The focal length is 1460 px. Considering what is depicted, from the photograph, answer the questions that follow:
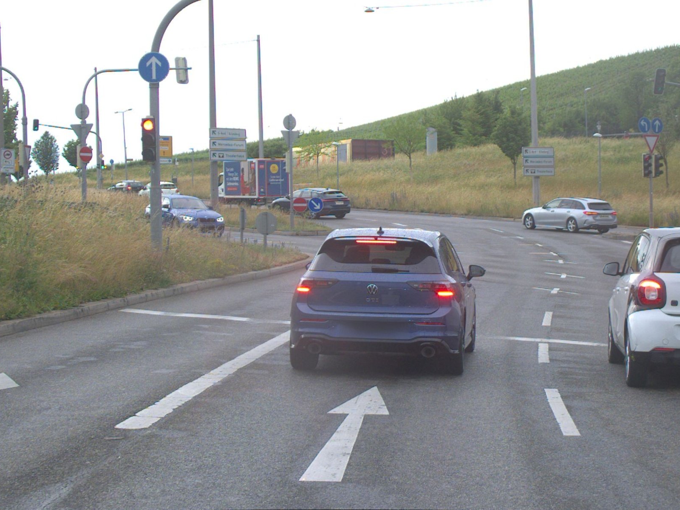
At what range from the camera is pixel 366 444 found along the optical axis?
400 inches

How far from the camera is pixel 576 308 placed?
83.4 feet

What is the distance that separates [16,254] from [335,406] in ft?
29.1

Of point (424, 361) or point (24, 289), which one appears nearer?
point (424, 361)

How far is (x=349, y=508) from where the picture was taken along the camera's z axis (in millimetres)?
7829

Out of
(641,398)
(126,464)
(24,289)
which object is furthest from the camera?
(24,289)

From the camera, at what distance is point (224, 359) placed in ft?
51.1

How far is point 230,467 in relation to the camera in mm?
9187

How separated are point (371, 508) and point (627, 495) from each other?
1547 mm

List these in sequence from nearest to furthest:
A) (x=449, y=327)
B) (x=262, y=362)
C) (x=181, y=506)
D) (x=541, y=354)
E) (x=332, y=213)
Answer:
1. (x=181, y=506)
2. (x=449, y=327)
3. (x=262, y=362)
4. (x=541, y=354)
5. (x=332, y=213)

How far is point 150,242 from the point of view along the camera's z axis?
25.5 meters

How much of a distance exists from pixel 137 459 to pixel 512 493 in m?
2.51

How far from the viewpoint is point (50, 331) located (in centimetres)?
1851

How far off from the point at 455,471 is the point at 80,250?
1419 cm

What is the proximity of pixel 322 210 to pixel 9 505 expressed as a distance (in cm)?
4925

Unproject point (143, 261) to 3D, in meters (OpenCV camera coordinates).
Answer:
(-3.29, 0.11, 24.28)

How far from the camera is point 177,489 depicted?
8398mm

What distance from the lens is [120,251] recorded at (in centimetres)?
2323

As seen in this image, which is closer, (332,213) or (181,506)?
(181,506)

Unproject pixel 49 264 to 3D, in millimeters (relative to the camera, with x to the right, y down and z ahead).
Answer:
(-4414, 153, 22112)

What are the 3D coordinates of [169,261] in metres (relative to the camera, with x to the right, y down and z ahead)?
(-3.02, 0.11, 25.76)

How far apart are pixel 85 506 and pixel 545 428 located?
4.26 metres

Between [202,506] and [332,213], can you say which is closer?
[202,506]
